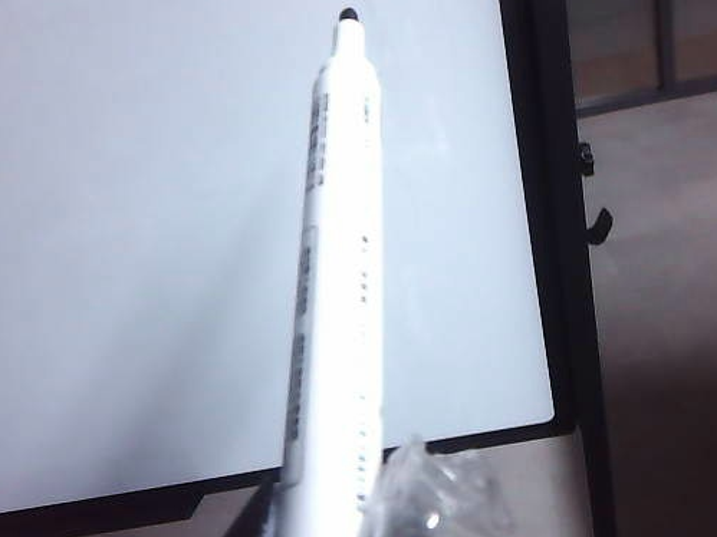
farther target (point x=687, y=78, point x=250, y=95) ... point x=687, y=78
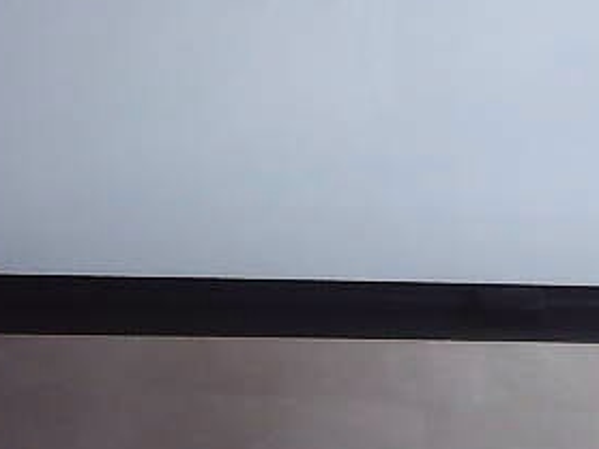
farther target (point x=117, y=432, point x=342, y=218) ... point x=117, y=432
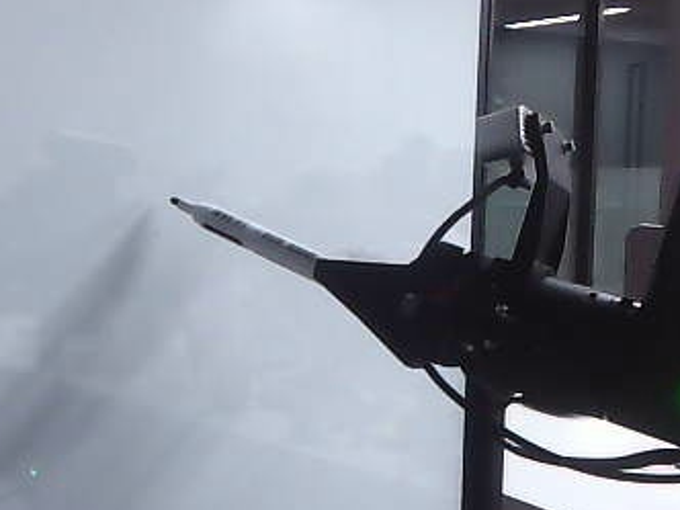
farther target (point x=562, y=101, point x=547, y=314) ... point x=562, y=101
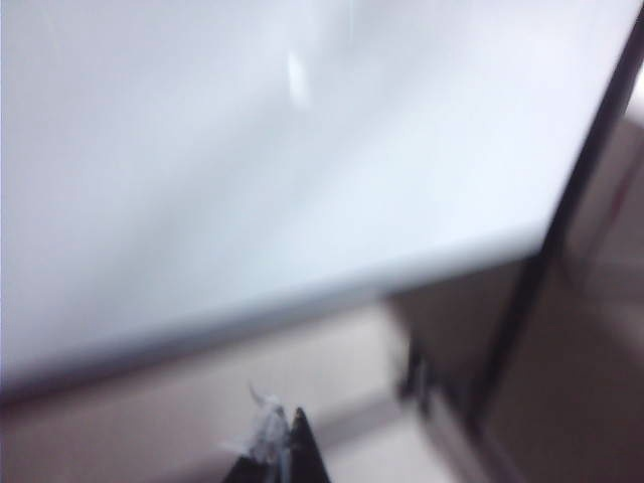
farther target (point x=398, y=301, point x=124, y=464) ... point x=398, y=301
